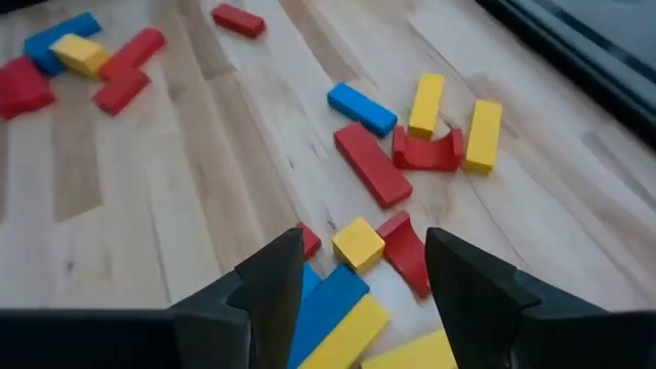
What depth does the camera see point (487,328) at (inches)? Return JSON. Answer: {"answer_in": 2.7}
Say the depth of point (570,262). Answer in inches. Return JSON. Answer: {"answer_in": 10.4}
Say the depth of point (469,273). Answer in inches. Return JSON. Answer: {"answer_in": 3.0}
Estimate the distance between the camera and point (619,268). Answer in inches. Return JSON. Answer: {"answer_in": 10.2}
Quick one: depth of point (264,109) (inches)? Return JSON. Answer: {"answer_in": 14.3}
how far between point (487,328) and point (264,109)
Answer in inches. Return JSON. Answer: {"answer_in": 13.1}
